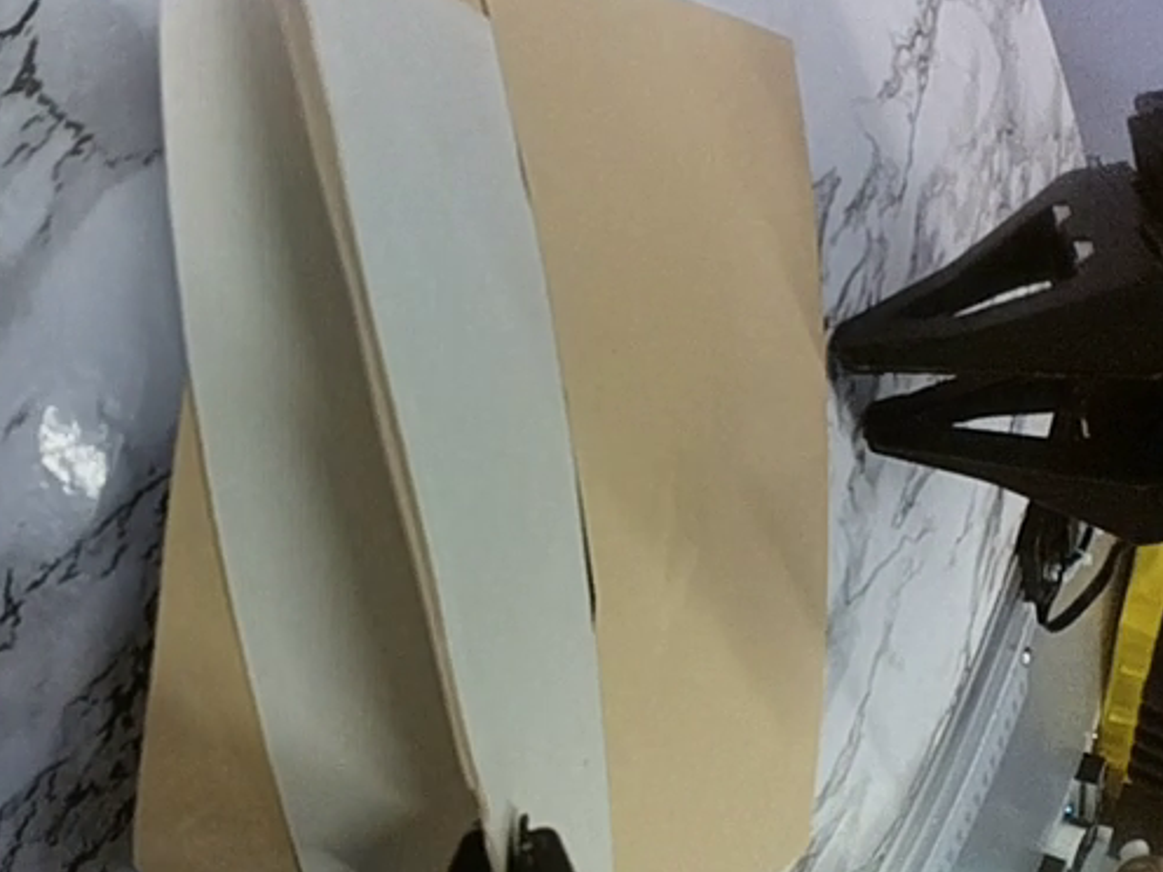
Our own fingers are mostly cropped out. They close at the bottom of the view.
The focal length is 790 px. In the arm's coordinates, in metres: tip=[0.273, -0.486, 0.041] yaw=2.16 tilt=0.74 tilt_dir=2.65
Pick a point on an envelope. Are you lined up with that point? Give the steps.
Envelope: pixel (655, 104)
Where the gripper would land if lowered straight down: (435, 806)
Error right in the picture ≈ 0.056 m
Error up in the picture ≈ 0.111 m
Picture right, in the arm's axes = (cos(yaw), sin(yaw)) = (cos(2.16), sin(2.16)) = (-0.556, 0.831)
Picture up, in the arm's axes = (-sin(yaw), cos(yaw)) = (-0.831, -0.556)
Move = error right * picture right + error up * picture up = 0.056 * (-0.556, 0.831) + 0.111 * (-0.831, -0.556) = (-0.123, -0.015) m
New position = tip + move = (0.273, -0.486) + (-0.123, -0.015) = (0.150, -0.501) m
Distance to move = sqrt((-0.123)^2 + (-0.015)^2) = 0.124 m
Lined up (within 0.02 m)? 0.124 >= 0.02, so no
